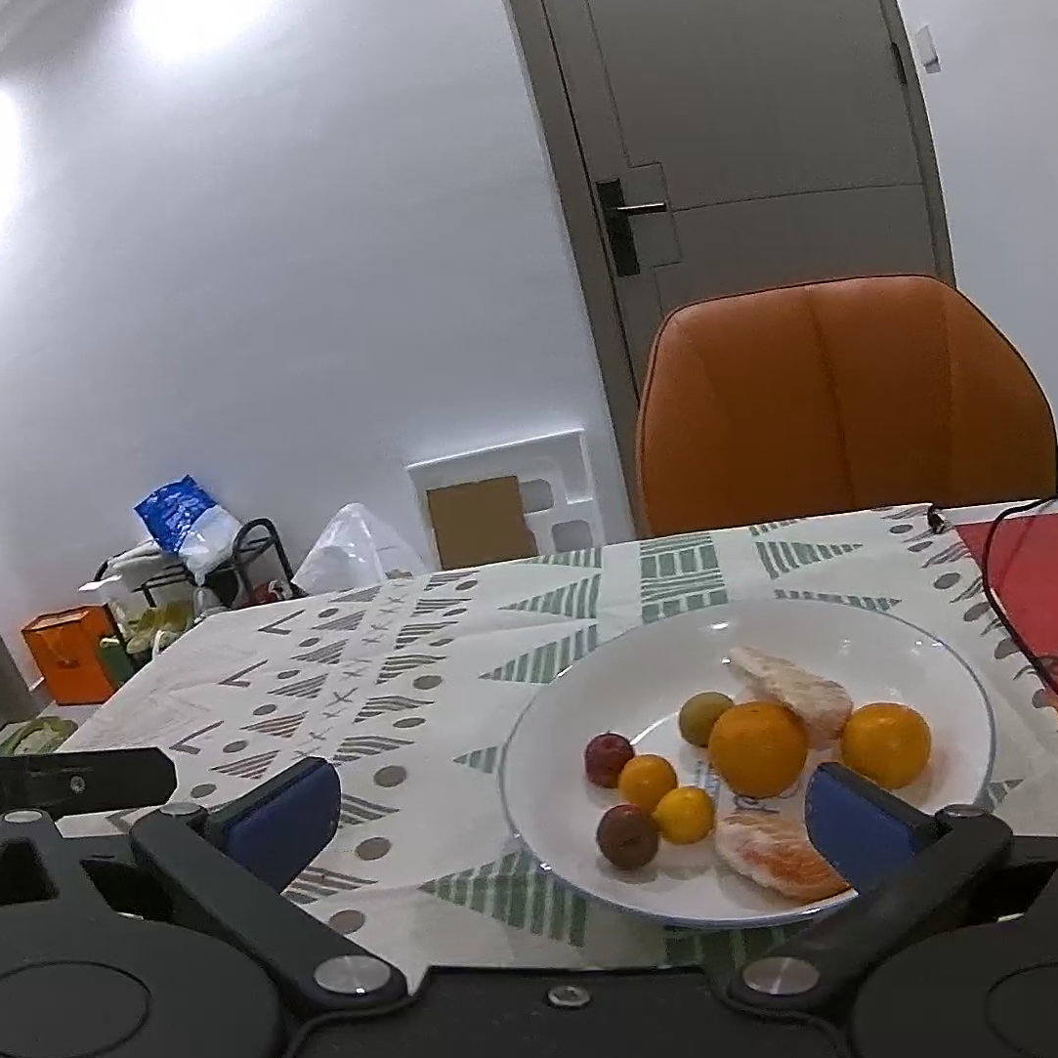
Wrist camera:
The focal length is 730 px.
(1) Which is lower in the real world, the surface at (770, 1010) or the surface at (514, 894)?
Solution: The surface at (514, 894)
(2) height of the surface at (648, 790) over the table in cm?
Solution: About 2.1 cm
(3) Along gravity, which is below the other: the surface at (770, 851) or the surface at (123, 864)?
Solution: The surface at (770, 851)
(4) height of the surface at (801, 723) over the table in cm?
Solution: About 3.6 cm
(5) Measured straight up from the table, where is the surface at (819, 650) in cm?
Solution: About 2.6 cm
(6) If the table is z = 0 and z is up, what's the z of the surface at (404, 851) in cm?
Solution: About 0.0 cm
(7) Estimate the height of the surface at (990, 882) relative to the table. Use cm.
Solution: About 15.6 cm
